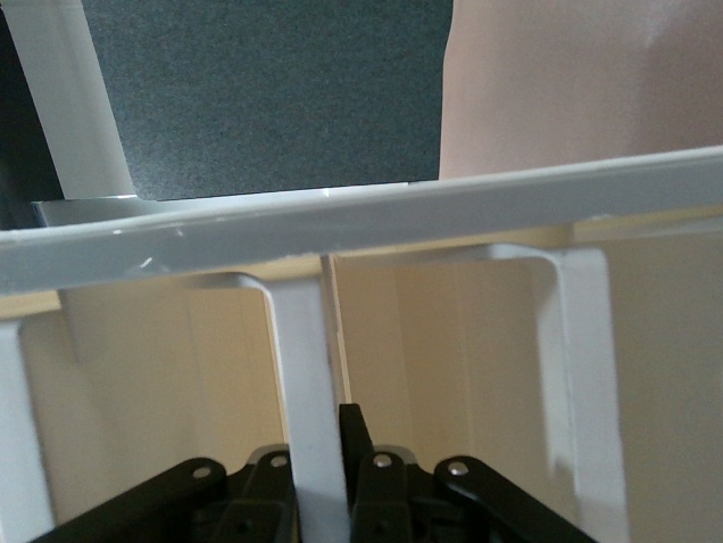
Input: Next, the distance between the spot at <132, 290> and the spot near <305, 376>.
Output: 6.5 centimeters.
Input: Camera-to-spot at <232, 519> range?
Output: 8.9 centimeters.
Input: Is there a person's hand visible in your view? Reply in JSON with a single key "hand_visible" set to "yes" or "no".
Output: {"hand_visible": "no"}
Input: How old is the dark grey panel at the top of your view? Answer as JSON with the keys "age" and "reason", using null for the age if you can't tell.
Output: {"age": null, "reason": "The photo doesn't show how old the panel is."}
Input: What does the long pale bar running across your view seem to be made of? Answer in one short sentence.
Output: It seems to be made of painted metal.
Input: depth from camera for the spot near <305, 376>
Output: 10.3 centimeters.
